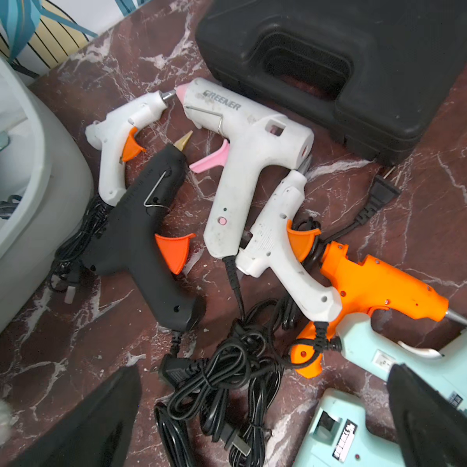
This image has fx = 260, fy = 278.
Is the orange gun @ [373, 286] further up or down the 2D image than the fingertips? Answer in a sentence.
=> In the 2D image, the orange gun @ [373, 286] appears further up.
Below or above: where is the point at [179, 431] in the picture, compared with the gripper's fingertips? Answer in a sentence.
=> In the picture, the point at [179, 431] is below the gripper's fingertips.
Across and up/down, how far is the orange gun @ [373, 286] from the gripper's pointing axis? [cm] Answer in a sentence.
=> To center the orange gun @ [373, 286] on the tool axis, the gripper moves 9.3 cm right and 5.0 cm down.
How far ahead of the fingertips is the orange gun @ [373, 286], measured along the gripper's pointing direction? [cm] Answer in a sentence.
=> The approach-axis offset between the TCP and the orange gun @ [373, 286] is 11.6 cm.
